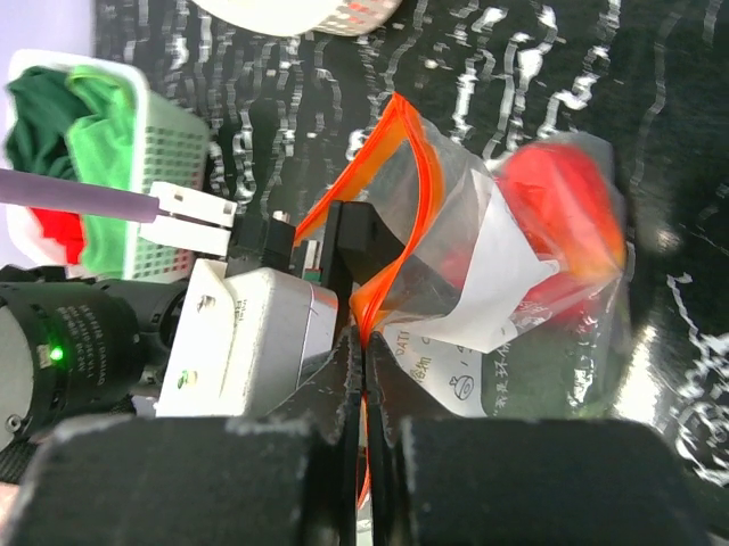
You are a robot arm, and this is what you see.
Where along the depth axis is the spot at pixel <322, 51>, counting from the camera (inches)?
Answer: 16.5 inches.
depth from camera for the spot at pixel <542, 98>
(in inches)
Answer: 12.3 inches.
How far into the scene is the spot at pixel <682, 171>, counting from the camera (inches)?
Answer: 10.6 inches.
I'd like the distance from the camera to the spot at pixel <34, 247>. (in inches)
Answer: 24.2 inches.
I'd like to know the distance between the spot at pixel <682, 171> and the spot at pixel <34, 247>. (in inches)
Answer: 29.2 inches.
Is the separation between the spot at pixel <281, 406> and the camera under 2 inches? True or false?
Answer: False.
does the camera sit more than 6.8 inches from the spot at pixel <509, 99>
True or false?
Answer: True.
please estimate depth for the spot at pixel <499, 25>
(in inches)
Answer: 12.8 inches.
